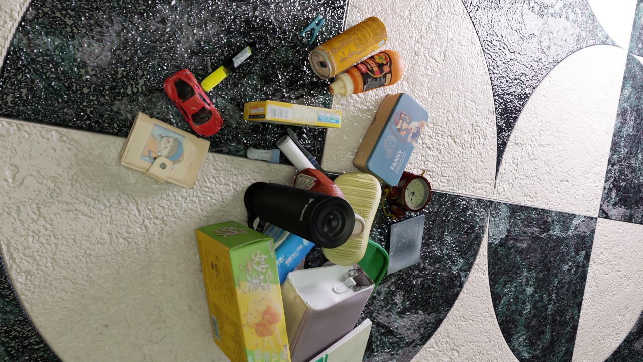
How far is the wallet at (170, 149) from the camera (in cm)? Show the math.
Opposite edges: (127, 137), (200, 168)
Actual span parallel to the image plane ≈ 12.0 cm
Span in pixels = √((200 - 127)² + (168 - 137)²) = 79 px
Focal length ≈ 460 px
Depth = focal length · actual span / span in pixels = 460 · 12.0 / 79 = 69.9 cm
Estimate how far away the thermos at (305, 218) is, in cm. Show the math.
Opposite edges: (244, 202), (354, 227)
Actual span parallel to the image plane ≈ 16.8 cm
Span in pixels = √((354 - 244)² + (227 - 202)²) = 113 px
Depth = focal length · actual span / span in pixels = 460 · 16.8 / 113 = 68.4 cm
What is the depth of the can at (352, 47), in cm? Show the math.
Opposite edges: (311, 68), (385, 25)
Actual span parallel to the image plane ≈ 15.1 cm
Span in pixels = √((385 - 311)² + (68 - 25)²) = 86 px
Depth = focal length · actual span / span in pixels = 460 · 15.1 / 86 = 80.8 cm
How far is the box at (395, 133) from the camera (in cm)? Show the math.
Opposite edges: (411, 96), (372, 175)
Actual span parallel to the image plane ≈ 17.1 cm
Span in pixels = √((411 - 372)² + (175 - 96)²) = 88 px
Depth = focal length · actual span / span in pixels = 460 · 17.1 / 88 = 89.4 cm
